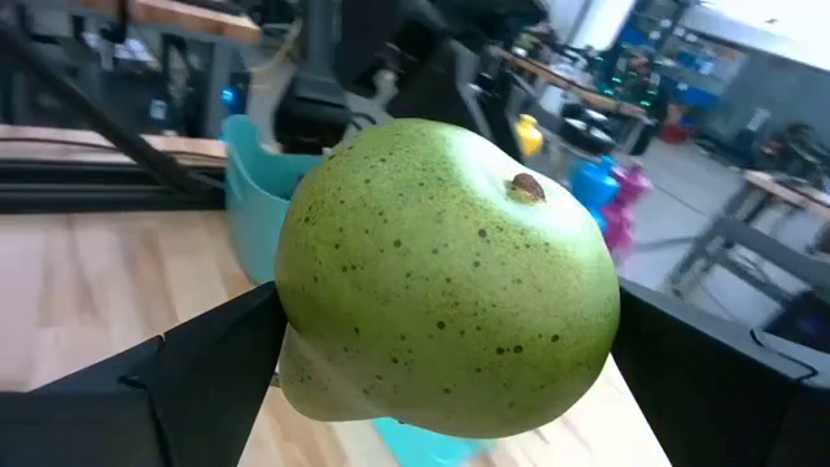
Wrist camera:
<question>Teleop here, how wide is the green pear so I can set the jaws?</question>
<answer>7.5 cm</answer>
